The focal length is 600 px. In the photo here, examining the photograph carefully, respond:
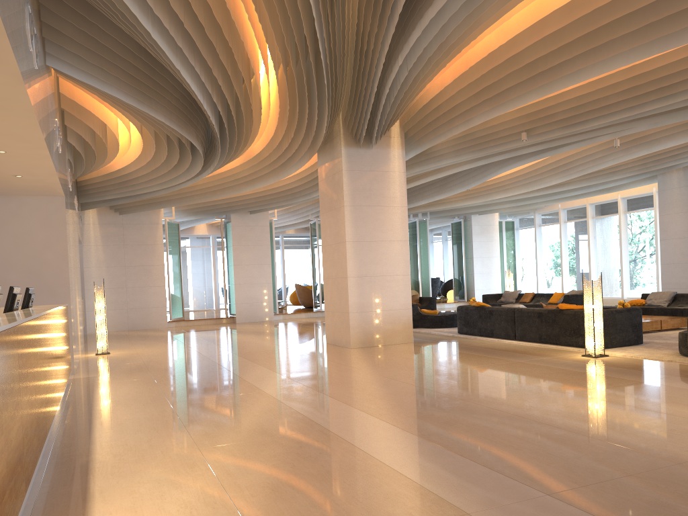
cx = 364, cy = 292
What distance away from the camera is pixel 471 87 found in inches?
334

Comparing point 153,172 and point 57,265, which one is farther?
point 153,172

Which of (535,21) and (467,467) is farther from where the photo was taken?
(535,21)

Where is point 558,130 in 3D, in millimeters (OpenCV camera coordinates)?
(3295, -2758, 10118)

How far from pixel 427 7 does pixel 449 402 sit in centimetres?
360

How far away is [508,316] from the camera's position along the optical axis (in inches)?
413

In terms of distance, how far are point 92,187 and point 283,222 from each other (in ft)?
31.3

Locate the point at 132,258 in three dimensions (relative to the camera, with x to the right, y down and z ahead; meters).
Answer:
(-7.09, -1.04, 18.20)

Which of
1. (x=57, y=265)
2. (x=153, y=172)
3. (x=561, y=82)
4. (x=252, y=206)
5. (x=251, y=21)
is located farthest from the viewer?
(x=252, y=206)

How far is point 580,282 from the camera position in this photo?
21.5 meters

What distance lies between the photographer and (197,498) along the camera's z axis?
334 cm

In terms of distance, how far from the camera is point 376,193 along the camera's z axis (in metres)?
10.6

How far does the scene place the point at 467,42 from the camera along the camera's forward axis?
23.3 ft

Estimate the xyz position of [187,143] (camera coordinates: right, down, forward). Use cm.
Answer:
(-301, -252, 1009)

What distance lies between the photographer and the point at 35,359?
12.3 ft

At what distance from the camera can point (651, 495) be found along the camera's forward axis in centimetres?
308

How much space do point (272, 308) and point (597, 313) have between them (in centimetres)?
1318

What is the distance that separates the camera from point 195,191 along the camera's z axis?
51.7ft

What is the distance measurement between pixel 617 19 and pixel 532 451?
16.2 feet

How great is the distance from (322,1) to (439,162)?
709cm

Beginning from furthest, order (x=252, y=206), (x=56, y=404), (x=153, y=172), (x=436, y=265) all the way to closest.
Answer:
1. (x=436, y=265)
2. (x=252, y=206)
3. (x=153, y=172)
4. (x=56, y=404)

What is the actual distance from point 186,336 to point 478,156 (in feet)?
26.8

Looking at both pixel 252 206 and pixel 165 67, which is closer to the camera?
pixel 165 67
